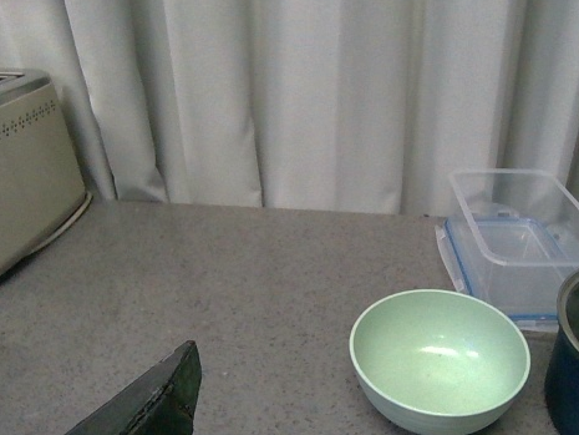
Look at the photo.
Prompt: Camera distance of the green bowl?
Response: Approximately 42.8cm.

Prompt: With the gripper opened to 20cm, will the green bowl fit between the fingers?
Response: Yes.

